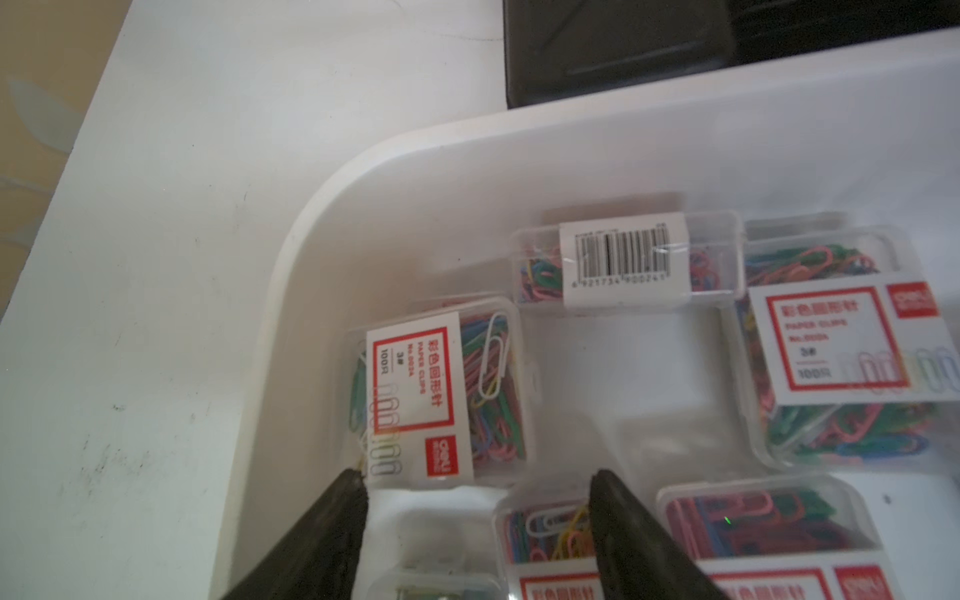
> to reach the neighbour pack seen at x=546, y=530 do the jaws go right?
yep
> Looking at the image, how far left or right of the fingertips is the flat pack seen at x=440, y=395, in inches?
0.5 in left
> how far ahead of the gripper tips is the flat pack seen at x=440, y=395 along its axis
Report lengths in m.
around 0.018 m
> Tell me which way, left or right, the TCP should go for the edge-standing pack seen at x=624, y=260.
right
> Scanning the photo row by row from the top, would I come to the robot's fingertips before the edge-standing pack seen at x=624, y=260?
nope
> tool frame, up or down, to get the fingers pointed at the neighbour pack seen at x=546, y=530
down
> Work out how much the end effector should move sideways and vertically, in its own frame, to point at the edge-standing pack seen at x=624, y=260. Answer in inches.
1.7 in right; 2.1 in up
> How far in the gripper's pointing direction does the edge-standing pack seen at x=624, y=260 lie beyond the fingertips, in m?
around 0.032 m
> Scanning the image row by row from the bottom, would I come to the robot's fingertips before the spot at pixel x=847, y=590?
nope
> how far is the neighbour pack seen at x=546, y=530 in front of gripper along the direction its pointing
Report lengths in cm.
around 0.6 cm
